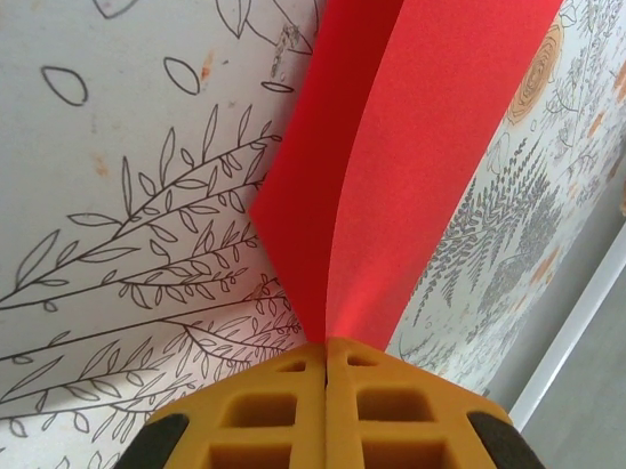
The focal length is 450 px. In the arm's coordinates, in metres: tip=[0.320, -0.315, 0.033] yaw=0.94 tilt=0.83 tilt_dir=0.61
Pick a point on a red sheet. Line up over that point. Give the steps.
Red sheet: pixel (442, 7)
Spot straight below the gripper: (257, 304)
Offset right in the image ≈ 0.056 m
Offset up in the image ≈ 0.056 m
Image right, in the arm's axes = (cos(yaw), sin(yaw)) = (cos(0.94), sin(0.94)) = (0.590, 0.808)
Image up, in the arm's axes = (-sin(yaw), cos(yaw)) = (-0.808, 0.590)
Move = offset right × image right + offset up × image up = 0.056 × (0.590, 0.808) + 0.056 × (-0.808, 0.590) = (-0.012, 0.078) m
New position = tip + move = (0.320, -0.315) + (-0.012, 0.078) = (0.308, -0.237) m
Length of the move = √((-0.012)² + 0.078²) = 0.079 m
Already lined up (within 0.02 m)? 0.079 ≥ 0.02, so no
